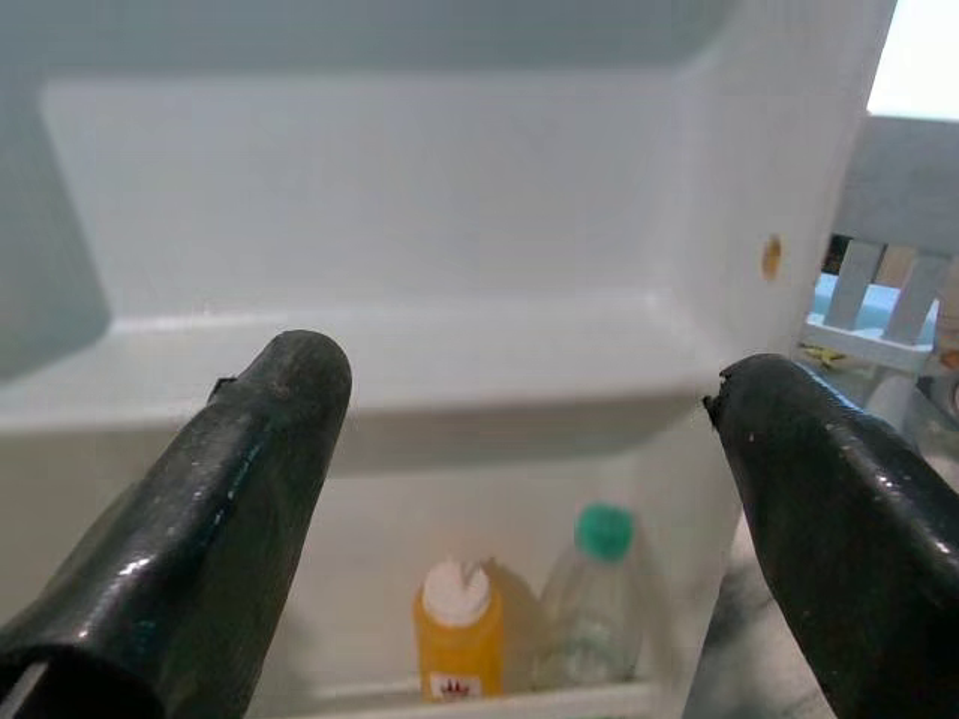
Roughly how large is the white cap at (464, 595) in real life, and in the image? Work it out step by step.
Physical size: about 3.9 cm
Edges: (425, 588), (491, 600)
Apparent size = sqrt((491 - 425)^2 + (600 - 588)^2) = 67 px
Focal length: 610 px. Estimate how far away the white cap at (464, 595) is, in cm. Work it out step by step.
Distance = focal length * physical size / apparent size = 610 * 3.9 / 67 = 35.5 cm
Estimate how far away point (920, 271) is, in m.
0.93
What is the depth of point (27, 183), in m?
0.24
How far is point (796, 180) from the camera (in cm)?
19.8
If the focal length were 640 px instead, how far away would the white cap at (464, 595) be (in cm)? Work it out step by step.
Distance = focal length * physical size / apparent size = 640 * 3.9 / 67 = 37.3 cm
